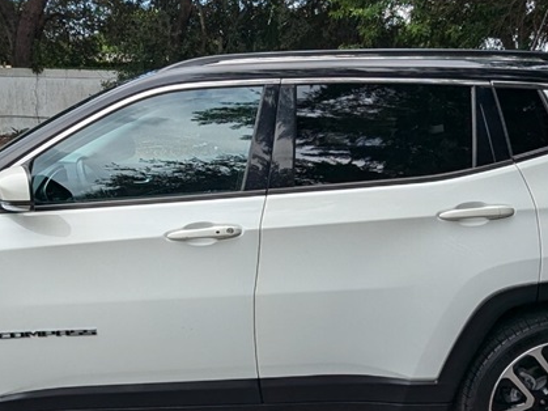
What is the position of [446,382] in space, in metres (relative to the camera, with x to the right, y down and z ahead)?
(0.71, 0.74, 2.88)

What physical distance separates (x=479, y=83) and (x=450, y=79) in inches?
4.7

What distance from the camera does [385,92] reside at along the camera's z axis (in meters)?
2.95

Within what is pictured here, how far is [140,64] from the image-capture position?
812 inches

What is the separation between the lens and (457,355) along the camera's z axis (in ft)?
9.39

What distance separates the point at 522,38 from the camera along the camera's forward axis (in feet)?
44.1

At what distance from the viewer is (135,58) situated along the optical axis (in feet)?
68.3

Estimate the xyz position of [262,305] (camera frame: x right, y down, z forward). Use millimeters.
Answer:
(-51, 405, 2777)

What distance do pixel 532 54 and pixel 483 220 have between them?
89 centimetres

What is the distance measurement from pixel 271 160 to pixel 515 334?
4.02ft

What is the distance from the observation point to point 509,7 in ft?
40.9

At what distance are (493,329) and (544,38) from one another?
39.3 ft

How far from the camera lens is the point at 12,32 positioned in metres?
20.5

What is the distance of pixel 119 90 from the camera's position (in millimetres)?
2949

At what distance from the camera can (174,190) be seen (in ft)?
9.32

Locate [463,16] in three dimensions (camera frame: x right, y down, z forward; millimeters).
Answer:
(3269, -3251, 12572)

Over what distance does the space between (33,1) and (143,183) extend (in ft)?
61.9

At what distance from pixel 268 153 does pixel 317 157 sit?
0.65 feet
